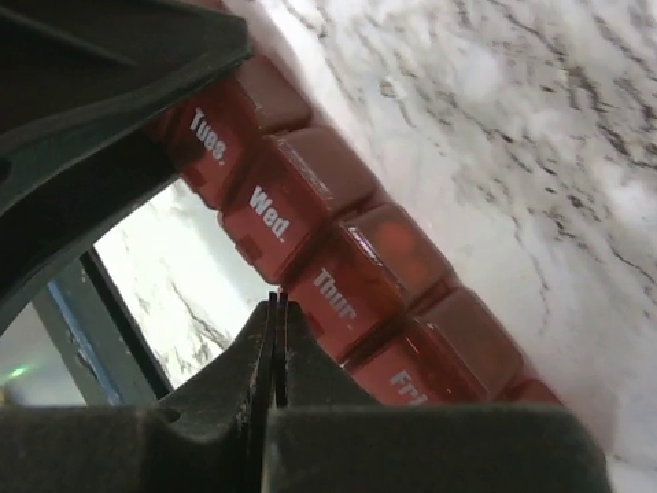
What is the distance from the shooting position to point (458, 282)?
14.0cm

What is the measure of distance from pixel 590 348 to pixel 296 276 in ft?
0.239

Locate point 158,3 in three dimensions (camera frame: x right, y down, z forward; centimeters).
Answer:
(-4.3, -6.1, 13.2)

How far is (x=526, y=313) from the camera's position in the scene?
5.16 inches

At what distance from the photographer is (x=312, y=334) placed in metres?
0.116

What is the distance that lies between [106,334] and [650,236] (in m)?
0.311

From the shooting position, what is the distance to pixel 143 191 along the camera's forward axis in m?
0.155

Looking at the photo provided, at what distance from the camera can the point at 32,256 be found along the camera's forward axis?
13.2 cm

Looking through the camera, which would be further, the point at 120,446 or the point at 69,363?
the point at 69,363

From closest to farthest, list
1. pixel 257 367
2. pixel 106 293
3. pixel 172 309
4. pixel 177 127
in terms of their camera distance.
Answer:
pixel 257 367
pixel 177 127
pixel 172 309
pixel 106 293

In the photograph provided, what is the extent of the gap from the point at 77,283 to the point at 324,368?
29.1 cm

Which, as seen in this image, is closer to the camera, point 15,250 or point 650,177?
point 650,177

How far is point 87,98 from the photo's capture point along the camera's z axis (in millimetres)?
111

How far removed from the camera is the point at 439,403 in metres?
0.127

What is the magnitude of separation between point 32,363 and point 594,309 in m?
0.502

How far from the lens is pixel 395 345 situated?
0.427ft

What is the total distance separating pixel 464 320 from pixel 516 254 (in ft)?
0.064

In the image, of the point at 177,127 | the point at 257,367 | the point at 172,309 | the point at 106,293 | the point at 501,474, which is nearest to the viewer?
the point at 501,474

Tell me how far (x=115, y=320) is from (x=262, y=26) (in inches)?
9.02

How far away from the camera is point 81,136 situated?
0.349 ft

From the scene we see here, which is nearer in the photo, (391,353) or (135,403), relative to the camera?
(391,353)

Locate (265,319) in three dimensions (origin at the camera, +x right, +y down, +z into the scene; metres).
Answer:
(-0.015, 0.017, 0.125)

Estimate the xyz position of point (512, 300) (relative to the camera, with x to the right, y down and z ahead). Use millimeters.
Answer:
(44, 13, 132)
